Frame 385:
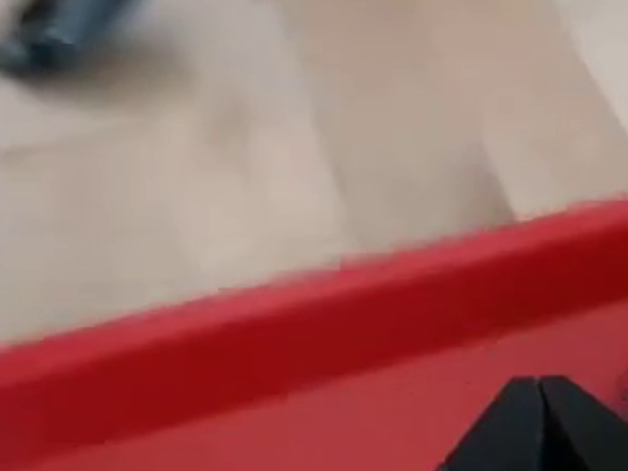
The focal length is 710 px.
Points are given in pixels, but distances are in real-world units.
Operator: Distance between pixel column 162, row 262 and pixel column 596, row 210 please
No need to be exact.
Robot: 5 in
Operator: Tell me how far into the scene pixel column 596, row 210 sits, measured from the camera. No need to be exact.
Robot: 7 in
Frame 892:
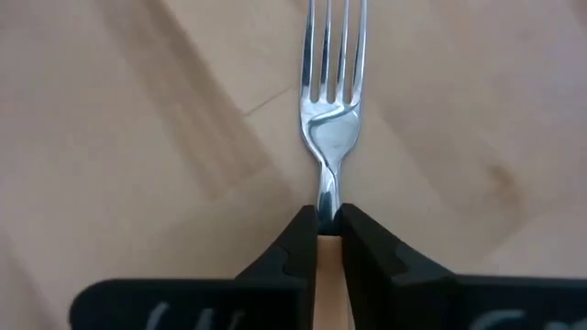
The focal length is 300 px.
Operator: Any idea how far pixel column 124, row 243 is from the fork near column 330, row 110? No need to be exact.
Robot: 3 in
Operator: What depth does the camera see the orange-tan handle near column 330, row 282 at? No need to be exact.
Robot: 4 in
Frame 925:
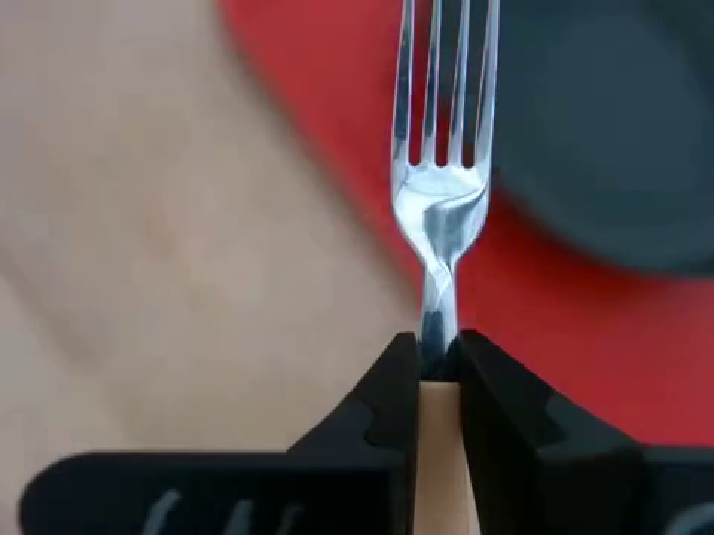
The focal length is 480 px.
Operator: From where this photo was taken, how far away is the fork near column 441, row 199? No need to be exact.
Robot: 4 in
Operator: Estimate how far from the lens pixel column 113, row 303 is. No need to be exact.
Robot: 8 in
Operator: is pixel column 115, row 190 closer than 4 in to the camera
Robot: No
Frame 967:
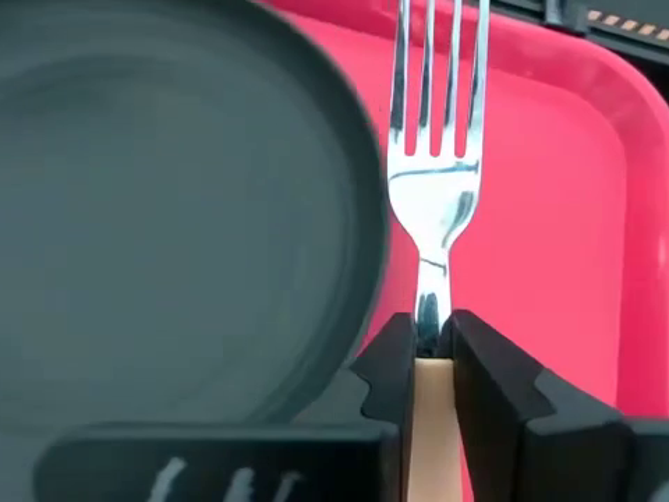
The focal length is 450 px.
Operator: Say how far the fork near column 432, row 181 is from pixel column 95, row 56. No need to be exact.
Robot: 8 in
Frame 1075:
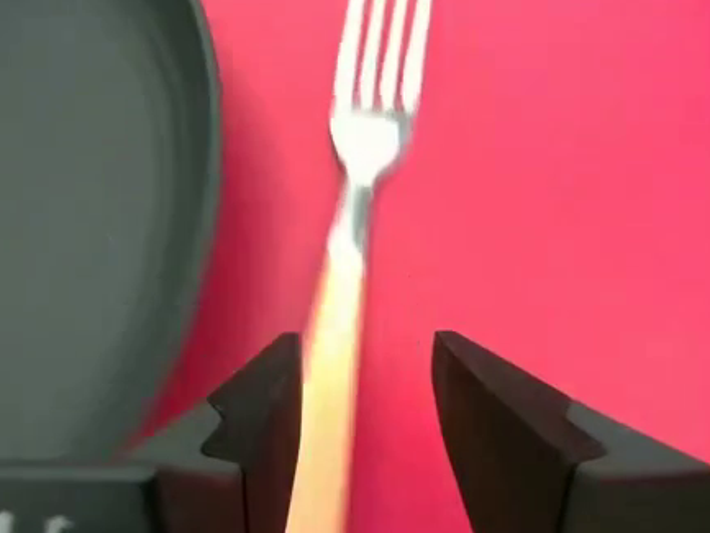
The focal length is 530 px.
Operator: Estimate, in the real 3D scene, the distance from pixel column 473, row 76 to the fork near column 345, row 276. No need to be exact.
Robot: 3 in
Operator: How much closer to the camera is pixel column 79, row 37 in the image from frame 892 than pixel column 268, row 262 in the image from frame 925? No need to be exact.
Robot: 5 in
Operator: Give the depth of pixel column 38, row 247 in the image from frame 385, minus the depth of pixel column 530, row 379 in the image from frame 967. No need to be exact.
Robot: 6 in
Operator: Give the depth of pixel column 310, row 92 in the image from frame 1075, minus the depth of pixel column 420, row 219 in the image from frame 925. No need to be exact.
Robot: 2 in
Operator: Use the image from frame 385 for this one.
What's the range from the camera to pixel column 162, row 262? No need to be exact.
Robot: 8 in
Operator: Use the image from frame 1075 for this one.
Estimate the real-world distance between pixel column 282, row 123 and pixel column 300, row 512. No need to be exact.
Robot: 4 in
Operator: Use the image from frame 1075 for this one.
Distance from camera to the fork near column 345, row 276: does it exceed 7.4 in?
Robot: No
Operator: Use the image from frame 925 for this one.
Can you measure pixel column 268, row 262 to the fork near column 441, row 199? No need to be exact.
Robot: 5 in
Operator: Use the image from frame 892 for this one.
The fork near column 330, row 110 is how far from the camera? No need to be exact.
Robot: 4 in
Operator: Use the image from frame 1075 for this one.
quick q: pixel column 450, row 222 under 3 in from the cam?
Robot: No
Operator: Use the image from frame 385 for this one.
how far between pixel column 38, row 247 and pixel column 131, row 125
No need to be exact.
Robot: 2 in
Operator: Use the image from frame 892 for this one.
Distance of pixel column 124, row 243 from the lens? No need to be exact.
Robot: 4 in
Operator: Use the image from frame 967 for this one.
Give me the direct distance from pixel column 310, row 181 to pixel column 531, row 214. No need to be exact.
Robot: 5 in
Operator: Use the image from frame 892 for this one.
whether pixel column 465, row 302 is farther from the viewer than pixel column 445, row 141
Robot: No
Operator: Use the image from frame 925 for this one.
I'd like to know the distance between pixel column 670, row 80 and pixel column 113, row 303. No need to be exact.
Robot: 13 in
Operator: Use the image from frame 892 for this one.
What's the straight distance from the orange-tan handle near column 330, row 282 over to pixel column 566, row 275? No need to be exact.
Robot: 4 in
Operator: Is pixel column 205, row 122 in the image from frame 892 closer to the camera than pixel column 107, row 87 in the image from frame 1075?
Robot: Yes
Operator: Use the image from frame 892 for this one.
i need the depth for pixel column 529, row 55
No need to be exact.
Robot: 5 in
